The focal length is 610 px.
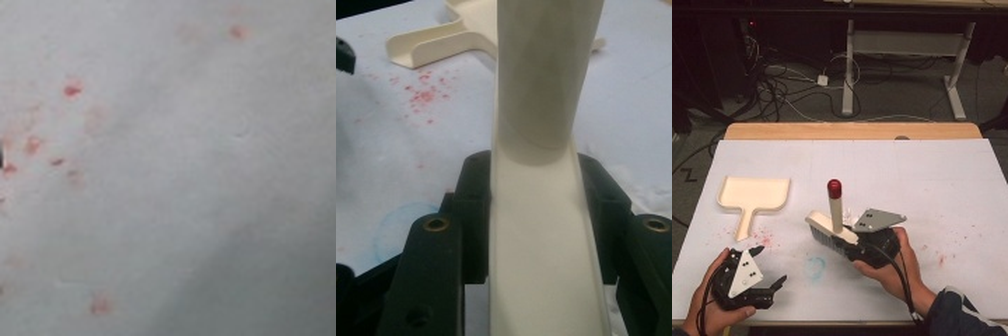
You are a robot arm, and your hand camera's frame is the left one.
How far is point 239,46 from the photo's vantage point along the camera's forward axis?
0.152m

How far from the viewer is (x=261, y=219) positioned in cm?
13.0

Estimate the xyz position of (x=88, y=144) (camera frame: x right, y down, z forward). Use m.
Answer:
(-0.020, -0.006, 0.151)

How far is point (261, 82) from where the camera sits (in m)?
0.145

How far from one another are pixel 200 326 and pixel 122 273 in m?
0.021

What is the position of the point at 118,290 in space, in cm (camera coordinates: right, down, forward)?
(-1.0, 2.5, 13.2)

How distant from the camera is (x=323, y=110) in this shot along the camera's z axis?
5.42 inches

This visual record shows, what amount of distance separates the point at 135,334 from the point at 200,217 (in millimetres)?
28

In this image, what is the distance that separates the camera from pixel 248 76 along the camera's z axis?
0.147 m

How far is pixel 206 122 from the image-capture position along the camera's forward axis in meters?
0.144

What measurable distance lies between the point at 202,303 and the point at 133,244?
21 millimetres

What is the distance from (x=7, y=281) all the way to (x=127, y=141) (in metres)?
0.042

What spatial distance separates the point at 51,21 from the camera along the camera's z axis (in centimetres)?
17.4

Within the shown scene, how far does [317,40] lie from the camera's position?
0.479ft

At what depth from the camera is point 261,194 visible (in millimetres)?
133

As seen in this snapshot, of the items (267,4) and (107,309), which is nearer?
(107,309)

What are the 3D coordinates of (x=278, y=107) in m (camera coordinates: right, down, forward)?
(0.026, -0.014, 0.141)

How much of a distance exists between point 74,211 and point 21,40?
0.193ft
